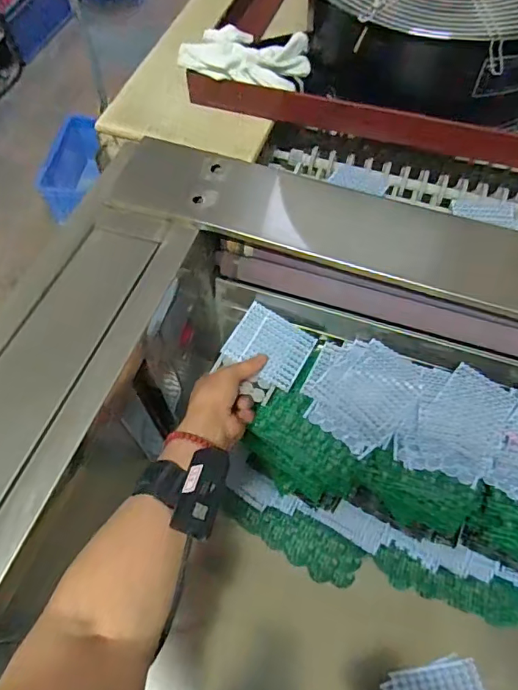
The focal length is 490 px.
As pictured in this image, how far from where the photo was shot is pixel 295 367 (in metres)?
0.58

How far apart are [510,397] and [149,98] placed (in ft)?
1.79

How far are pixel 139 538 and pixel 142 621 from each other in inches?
2.22

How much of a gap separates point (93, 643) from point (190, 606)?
48.4 cm

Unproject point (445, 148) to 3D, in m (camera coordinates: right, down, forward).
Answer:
(0.250, -0.263, 0.653)

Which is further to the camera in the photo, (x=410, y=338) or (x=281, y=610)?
(x=281, y=610)

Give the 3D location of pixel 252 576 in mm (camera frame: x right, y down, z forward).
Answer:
(-14, 509, 1072)

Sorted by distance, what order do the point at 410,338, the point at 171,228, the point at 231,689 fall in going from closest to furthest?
the point at 171,228, the point at 410,338, the point at 231,689

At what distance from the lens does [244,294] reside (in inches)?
23.86

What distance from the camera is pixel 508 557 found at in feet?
1.84

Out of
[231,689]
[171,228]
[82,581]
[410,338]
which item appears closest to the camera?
[82,581]

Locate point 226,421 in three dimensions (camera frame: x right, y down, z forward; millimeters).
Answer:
(-33, 79, 506)

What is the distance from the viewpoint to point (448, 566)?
579 mm

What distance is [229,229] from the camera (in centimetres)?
52.1

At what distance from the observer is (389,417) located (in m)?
0.53

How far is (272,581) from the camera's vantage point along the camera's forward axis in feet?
3.50

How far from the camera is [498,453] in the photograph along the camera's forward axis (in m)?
0.51

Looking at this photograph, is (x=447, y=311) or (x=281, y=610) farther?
(x=281, y=610)

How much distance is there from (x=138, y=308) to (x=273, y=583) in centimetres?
83.9

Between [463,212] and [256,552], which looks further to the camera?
[256,552]

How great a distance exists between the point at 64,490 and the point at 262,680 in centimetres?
86.0

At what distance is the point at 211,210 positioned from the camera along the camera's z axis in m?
0.51

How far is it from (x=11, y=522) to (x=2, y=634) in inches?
3.35
